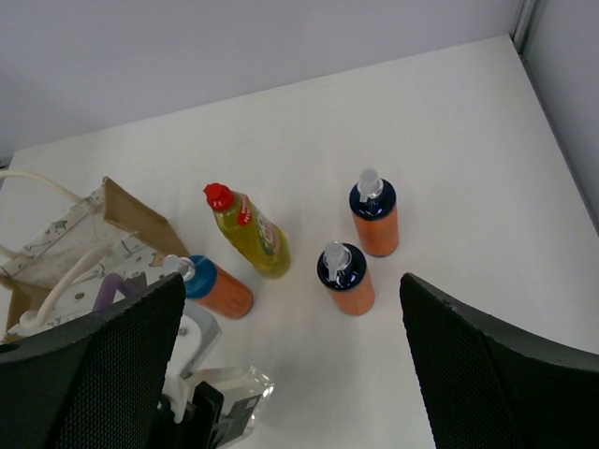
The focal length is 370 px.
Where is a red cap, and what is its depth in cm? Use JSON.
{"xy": [219, 195], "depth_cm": 40.4}
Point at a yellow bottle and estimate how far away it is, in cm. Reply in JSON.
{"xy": [260, 242], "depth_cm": 47.6}
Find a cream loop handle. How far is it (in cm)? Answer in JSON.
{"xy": [90, 259], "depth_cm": 46.6}
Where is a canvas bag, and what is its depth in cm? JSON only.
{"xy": [30, 273], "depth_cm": 52.9}
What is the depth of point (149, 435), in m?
0.12
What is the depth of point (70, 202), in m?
0.76
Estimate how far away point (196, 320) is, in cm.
23.5
